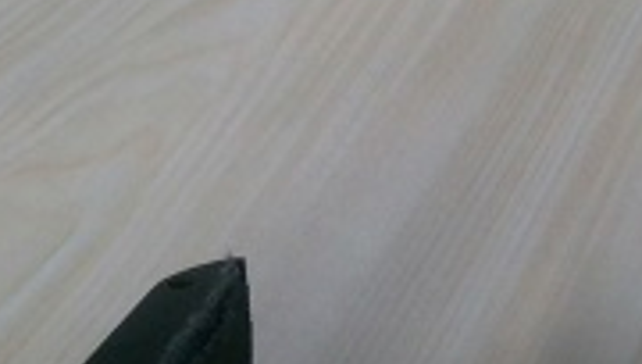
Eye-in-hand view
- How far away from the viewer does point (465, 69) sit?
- 21 centimetres
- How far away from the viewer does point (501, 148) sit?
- 19 centimetres
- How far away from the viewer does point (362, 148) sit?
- 19 centimetres
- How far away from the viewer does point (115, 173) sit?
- 19 centimetres
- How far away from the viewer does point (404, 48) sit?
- 22 centimetres
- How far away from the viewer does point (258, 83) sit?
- 21 centimetres
